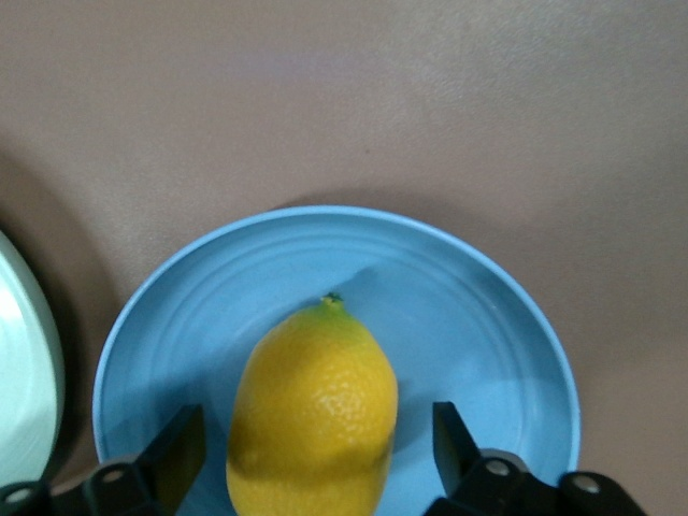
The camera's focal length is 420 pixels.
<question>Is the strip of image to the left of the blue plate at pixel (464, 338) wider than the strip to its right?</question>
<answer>yes</answer>
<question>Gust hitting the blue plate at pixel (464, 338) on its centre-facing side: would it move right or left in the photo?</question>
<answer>right</answer>
